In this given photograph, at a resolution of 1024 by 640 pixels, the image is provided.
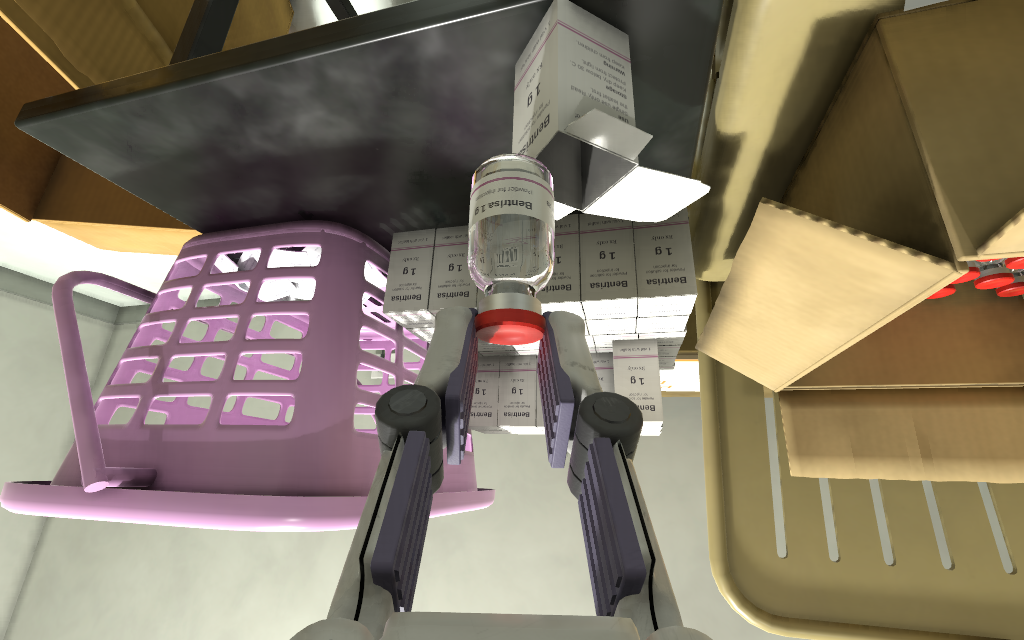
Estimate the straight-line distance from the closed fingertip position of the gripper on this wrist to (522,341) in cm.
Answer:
1.2

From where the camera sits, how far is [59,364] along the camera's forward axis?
1.673m

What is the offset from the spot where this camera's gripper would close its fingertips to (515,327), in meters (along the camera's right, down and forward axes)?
(0.002, -0.012, -0.005)

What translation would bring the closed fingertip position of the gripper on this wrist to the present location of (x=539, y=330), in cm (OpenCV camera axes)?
(0.9, -1.1, -0.3)

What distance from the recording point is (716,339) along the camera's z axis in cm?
38.8

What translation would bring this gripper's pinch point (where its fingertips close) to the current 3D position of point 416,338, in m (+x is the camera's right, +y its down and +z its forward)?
(-0.121, 0.009, 0.429)

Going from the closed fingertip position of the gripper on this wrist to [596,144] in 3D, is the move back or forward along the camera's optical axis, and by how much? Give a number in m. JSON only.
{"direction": "forward", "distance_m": 0.022}

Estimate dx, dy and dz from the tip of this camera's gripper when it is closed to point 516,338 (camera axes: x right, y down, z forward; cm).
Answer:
(0.3, -0.8, 0.6)

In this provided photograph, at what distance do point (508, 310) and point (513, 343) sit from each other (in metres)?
0.020

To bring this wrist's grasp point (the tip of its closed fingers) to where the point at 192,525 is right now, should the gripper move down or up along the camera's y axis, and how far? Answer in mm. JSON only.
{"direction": "down", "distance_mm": 91}

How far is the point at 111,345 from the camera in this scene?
1826mm

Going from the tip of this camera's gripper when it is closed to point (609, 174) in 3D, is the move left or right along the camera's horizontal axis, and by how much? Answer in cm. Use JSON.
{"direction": "right", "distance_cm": 4.1}

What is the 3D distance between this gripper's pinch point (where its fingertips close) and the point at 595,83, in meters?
0.115

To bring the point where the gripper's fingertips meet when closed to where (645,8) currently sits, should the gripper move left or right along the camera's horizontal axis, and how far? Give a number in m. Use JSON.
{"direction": "right", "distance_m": 0.055}

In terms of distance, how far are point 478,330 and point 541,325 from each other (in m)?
0.019

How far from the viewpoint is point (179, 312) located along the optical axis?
1.033 feet

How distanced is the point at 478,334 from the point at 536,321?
19 millimetres

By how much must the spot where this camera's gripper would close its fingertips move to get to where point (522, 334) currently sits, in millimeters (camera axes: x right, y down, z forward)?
(4, -10, 2)

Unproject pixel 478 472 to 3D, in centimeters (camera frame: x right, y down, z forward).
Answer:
(-9.6, 43.8, 126.3)

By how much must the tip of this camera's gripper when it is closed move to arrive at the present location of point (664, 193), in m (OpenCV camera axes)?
(0.066, -0.069, 0.053)
